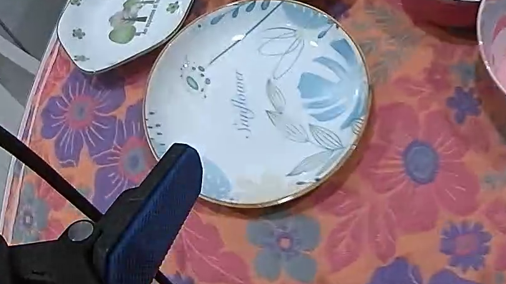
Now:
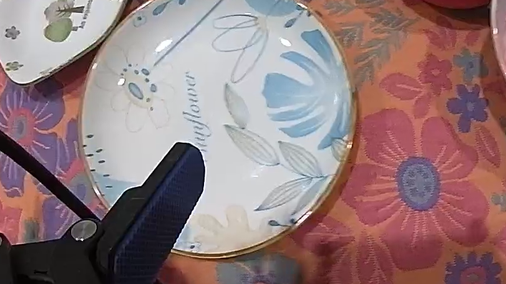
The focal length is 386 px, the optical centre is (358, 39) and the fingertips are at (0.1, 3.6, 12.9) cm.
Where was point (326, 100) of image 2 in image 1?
[348, 93]
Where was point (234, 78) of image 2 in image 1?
[275, 75]
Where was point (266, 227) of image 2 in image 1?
[294, 185]
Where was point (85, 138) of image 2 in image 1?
[148, 115]
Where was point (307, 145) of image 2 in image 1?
[331, 127]
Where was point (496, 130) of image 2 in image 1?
[487, 123]
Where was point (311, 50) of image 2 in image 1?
[337, 55]
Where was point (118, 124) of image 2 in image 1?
[176, 107]
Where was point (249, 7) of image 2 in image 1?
[290, 21]
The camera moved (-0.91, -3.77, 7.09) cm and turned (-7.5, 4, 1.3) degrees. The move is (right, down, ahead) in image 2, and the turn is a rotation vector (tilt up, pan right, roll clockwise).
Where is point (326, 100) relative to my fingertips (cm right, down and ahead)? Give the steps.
Same point in image 1: (348, 93)
Lens distortion: small
With the camera's turn undone = (348, 93) rotated by (7.5, -4, -1.3) degrees = (322, 43)
Shift in y = 43 - 100 = -57 px
Pixels from centre = 43 - 39 = 4 px
Depth = (focal length × move down - pixels from centre × move ahead) / shift = (386 × (-3.77) - 4 × 7.09) / (-57) = (-1455.22 - 28.36) / (-57) = -1483.58 / (-57) = 26.0 cm
Right of the camera = (x - centre x) × depth / focal length = (326 - 358) × 26.0 / 386 = -2.2 cm
Down from the camera = (y - centre y) × depth / focal length = (100 - 39) × 26.0 / 386 = 4.1 cm
Offset = (right, down, depth) - fingertips = (-2.2, 4.1, 26.0) - (0.1, 3.6, 12.9) = (-2.3, 0.5, 13.1) cm
If I closed now, would that point be between the fingertips? no
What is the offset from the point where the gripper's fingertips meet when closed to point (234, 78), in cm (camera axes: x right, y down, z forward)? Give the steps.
Same point in image 1: (275, 75)
Lens distortion: small
With the camera's turn undone = (275, 75) rotated by (7.5, -4, -1.3) degrees = (247, 27)
Shift in y = 27 - 78 = -51 px
Pixels from centre = 27 - 39 = -12 px
Depth = (focal length × move down - pixels from centre × move ahead) / shift = (386 × (-3.77) - (-12) × 7.09) / (-51) = (-1455.22 - (-85.08)) / (-51) = -1370.14 / (-51) = 26.9 cm
Right of the camera ≈ -9.0 cm
Down from the camera ≈ 2.9 cm
Offset = (right, down, depth) - fingertips = (-9.0, 2.9, 26.9) - (0.1, 3.6, 12.9) = (-9.1, -0.7, 14.0) cm
If I closed now, would that point be between the fingertips? no
